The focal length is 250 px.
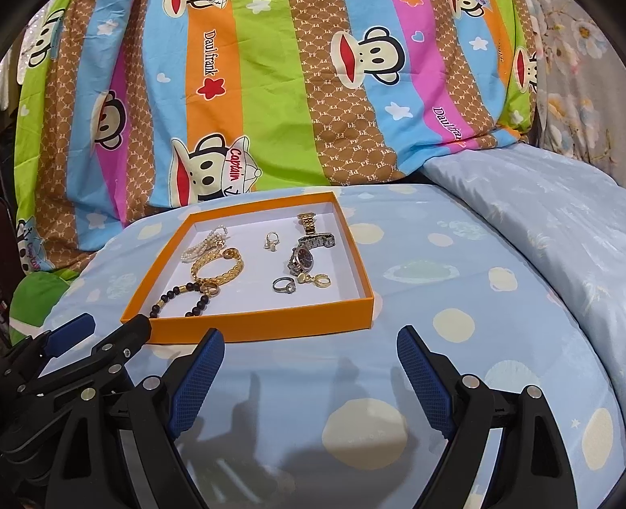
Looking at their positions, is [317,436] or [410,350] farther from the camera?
[317,436]

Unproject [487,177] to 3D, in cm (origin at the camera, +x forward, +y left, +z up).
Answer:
(33.1, -29.2, 13.2)

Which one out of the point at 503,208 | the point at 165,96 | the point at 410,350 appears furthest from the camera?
the point at 165,96

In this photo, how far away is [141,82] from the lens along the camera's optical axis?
1.401 feet

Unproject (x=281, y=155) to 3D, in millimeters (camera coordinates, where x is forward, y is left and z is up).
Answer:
(480, 63, 201)

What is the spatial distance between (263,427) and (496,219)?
333 mm

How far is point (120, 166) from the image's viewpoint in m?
0.504

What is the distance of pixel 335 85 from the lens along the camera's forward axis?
484 mm

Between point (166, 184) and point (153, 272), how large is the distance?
0.361m

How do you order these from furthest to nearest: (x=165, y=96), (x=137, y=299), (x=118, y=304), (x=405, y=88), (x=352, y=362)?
(x=405, y=88) → (x=165, y=96) → (x=118, y=304) → (x=137, y=299) → (x=352, y=362)

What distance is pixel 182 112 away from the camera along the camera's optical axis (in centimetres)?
44.4

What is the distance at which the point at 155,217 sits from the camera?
1.410ft

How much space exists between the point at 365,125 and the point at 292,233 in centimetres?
33.6

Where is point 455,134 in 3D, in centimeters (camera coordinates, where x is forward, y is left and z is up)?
(46.1, -32.6, 28.0)

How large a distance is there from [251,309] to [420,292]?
145mm

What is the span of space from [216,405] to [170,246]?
0.202 meters

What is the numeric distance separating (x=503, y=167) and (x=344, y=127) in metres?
0.345

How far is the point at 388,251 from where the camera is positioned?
9.98 inches

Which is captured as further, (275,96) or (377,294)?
(275,96)

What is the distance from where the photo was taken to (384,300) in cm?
19.8

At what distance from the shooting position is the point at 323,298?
20.8cm

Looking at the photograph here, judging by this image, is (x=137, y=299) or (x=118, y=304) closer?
(x=137, y=299)

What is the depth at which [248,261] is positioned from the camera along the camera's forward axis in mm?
266
